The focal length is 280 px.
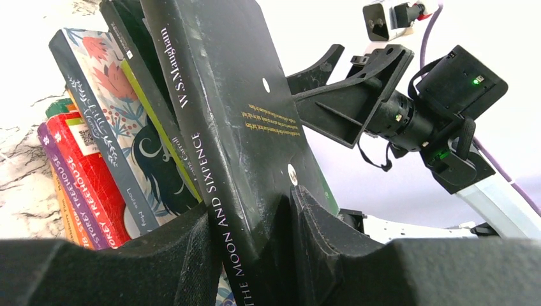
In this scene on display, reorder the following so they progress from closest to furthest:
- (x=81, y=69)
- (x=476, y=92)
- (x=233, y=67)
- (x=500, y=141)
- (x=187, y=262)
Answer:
(x=187, y=262), (x=233, y=67), (x=81, y=69), (x=476, y=92), (x=500, y=141)

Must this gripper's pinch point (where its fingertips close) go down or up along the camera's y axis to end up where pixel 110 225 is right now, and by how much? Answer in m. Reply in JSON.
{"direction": "down", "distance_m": 0.030}

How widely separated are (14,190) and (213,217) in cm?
23.9

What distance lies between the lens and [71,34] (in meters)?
0.166

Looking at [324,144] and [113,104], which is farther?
[324,144]

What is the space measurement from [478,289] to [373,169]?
2.521 ft

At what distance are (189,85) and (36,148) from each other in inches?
9.77

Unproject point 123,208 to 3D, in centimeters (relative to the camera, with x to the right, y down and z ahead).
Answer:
(-10.9, 3.8, 19.9)

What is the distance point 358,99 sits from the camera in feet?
0.847

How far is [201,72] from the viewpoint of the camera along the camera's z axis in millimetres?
106

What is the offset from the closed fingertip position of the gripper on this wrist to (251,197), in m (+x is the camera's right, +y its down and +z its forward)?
(-0.001, -0.002, -0.042)

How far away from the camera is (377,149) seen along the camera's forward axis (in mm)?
732

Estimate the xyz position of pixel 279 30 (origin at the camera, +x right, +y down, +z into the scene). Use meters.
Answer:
(0.017, -0.325, 0.711)

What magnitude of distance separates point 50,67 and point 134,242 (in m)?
0.329

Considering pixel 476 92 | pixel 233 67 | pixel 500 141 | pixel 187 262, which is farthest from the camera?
pixel 500 141

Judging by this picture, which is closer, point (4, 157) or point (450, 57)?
point (4, 157)

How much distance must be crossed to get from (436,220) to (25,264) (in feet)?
2.849

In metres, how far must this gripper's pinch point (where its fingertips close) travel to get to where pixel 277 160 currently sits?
0.019

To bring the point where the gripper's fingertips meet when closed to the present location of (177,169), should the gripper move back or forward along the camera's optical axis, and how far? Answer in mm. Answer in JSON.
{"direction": "forward", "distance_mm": 42}

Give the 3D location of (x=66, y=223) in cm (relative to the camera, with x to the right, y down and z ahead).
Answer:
(-19.1, 6.2, 25.2)

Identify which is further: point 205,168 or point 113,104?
point 113,104

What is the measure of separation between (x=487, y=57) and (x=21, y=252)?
2.533ft

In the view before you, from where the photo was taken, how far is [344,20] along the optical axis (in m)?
0.652

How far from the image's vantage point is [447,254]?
0.033 m

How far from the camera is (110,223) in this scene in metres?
0.191

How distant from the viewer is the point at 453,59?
0.932ft

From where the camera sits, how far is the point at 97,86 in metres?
0.167
